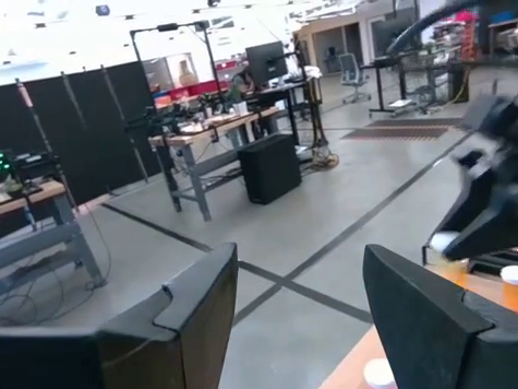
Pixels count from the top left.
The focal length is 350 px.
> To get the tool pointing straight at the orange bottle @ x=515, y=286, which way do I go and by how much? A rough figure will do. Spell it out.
Right: twenty-four centimetres, down: sixteen centimetres.
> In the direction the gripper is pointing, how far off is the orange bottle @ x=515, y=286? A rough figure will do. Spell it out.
Twenty-two centimetres.
